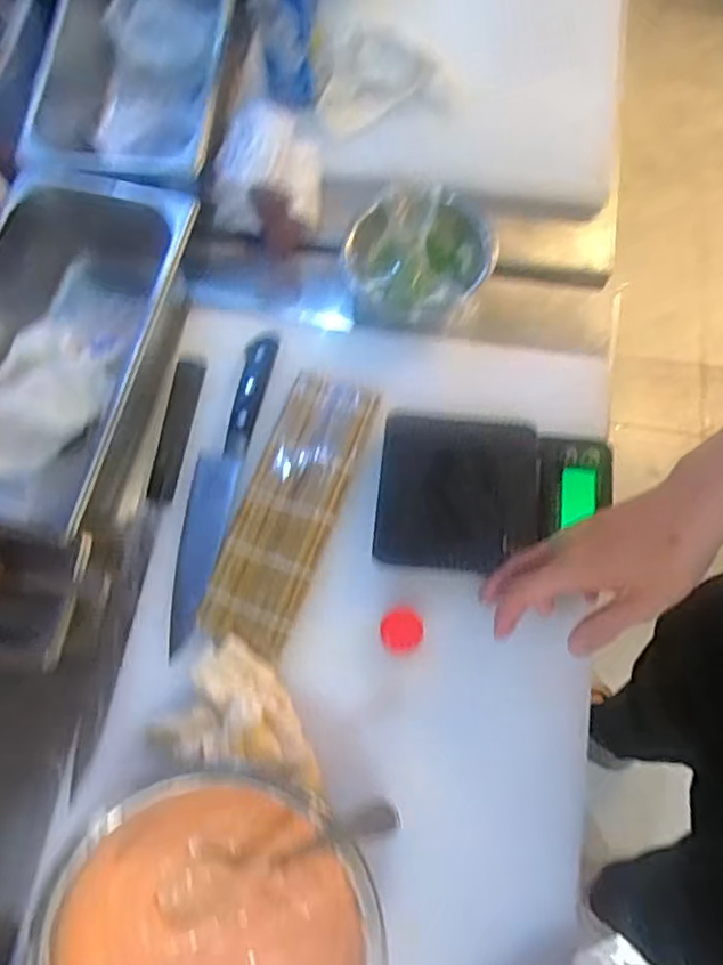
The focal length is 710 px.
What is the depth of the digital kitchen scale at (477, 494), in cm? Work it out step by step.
Edges: (378, 479), (610, 503)
Physical size across the view ≈ 20.0 cm
Apparent size = √((610 - 378)² + (503 - 479)²) = 233 px
Depth = focal length · physical size / apparent size = 710 · 20.0 / 233 = 60.9 cm
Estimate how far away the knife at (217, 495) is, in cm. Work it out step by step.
Edges: (262, 336), (170, 657)
Physical size across the view ≈ 30.0 cm
Apparent size = √((262 - 170)² + (657 - 336)²) = 334 px
Depth = focal length · physical size / apparent size = 710 · 30.0 / 334 = 63.8 cm
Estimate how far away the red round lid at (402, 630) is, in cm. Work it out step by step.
Edges: (401, 605), (401, 655)
Physical size across the view ≈ 4.1 cm
Apparent size = 655 - 605 = 50 px
Depth = focal length · physical size / apparent size = 710 · 4.1 / 50 = 58.2 cm
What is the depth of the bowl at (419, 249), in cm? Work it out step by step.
Edges: (341, 255), (497, 255)
Physical size across the view ≈ 15.2 cm
Apparent size = 497 - 341 = 156 px
Depth = focal length · physical size / apparent size = 710 · 15.2 / 156 = 69.2 cm
